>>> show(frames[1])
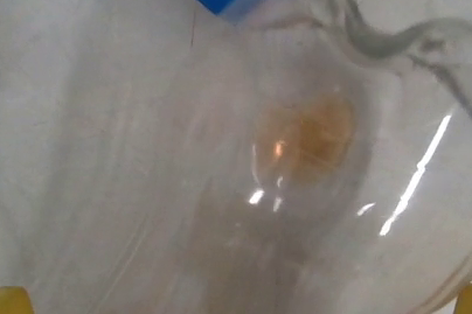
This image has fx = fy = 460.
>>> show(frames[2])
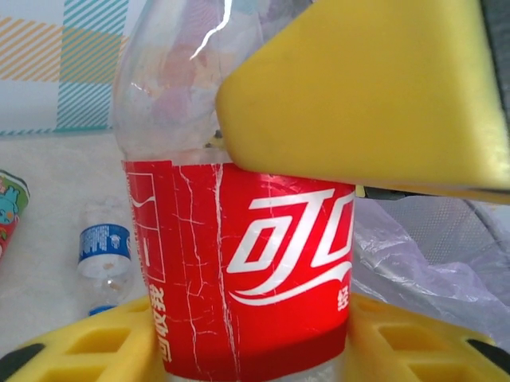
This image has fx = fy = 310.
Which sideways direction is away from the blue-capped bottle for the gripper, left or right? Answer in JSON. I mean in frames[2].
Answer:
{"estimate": "right"}
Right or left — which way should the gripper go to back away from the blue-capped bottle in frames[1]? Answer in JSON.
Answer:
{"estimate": "left"}
